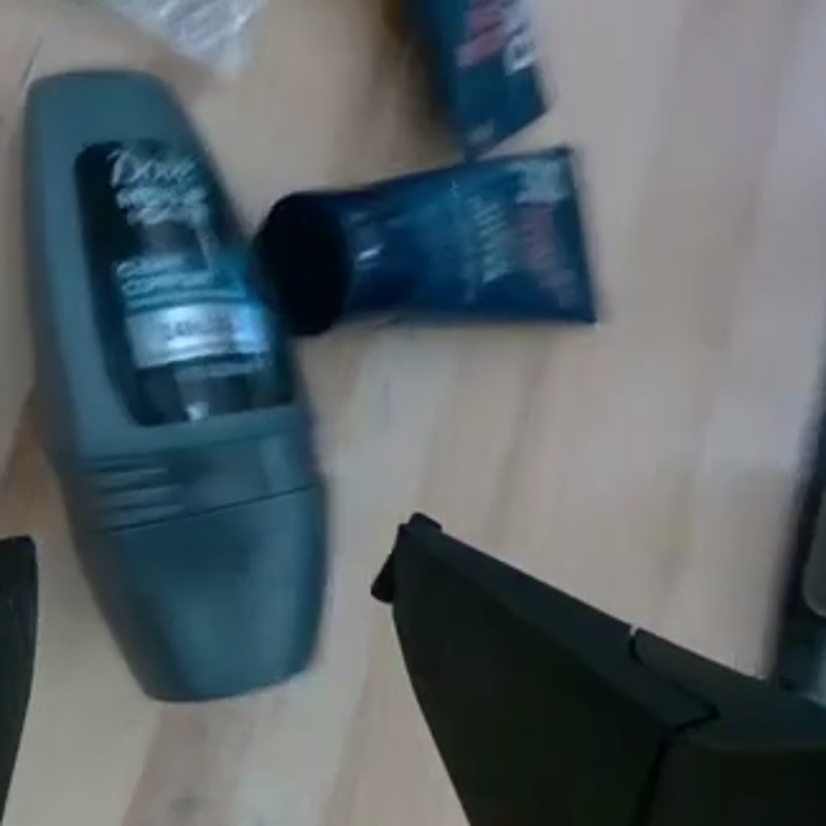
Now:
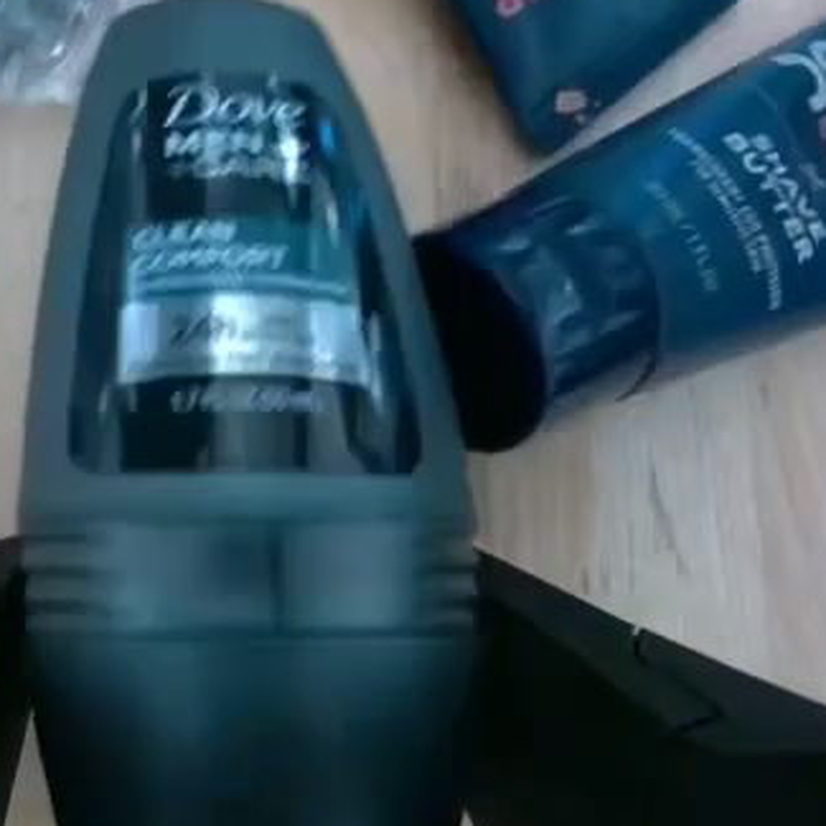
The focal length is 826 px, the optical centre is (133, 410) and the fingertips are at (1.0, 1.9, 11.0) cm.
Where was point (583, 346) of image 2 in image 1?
[368, 290]
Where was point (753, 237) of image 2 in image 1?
[466, 259]
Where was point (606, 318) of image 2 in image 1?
[385, 279]
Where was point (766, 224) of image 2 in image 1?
[475, 255]
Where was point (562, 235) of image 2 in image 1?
[383, 221]
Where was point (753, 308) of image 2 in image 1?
[455, 299]
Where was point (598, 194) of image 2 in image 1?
[407, 205]
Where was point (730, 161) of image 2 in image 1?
[471, 213]
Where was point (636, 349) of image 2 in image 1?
[394, 302]
